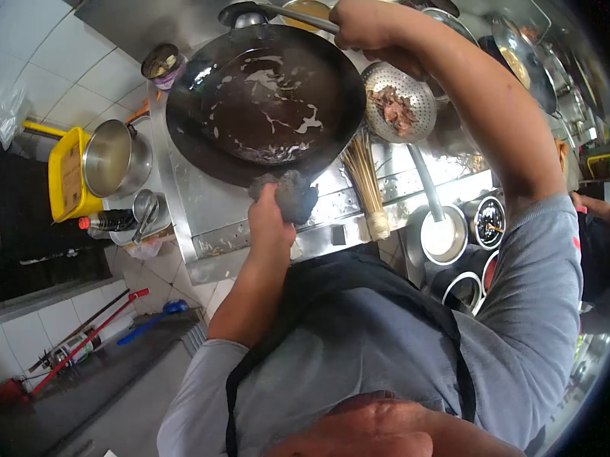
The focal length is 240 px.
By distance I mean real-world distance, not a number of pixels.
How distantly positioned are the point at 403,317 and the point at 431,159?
616mm

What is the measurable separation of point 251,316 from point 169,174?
0.562 meters

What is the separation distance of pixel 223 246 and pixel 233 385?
54.0cm

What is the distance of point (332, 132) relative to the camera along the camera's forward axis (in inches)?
19.57

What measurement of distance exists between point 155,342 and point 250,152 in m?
1.264

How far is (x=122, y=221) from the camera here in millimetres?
608

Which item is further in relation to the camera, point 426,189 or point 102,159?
point 102,159

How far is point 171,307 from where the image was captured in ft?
4.220

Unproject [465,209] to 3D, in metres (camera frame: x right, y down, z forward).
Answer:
(0.522, -0.053, 0.623)

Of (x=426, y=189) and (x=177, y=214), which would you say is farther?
(x=177, y=214)

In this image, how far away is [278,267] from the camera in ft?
1.180

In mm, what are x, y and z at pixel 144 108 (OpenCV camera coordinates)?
(-815, -622, 880)

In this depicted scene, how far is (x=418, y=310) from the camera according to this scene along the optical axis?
235 millimetres

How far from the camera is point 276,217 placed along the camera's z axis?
14.33 inches

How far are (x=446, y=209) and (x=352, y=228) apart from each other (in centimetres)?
30.8

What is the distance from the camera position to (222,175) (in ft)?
1.386

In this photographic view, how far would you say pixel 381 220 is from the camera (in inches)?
23.26

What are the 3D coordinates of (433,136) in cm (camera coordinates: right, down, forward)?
(43.0, -29.0, 63.7)

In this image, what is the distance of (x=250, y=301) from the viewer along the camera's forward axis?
0.342 metres

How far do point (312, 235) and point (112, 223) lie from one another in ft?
2.092
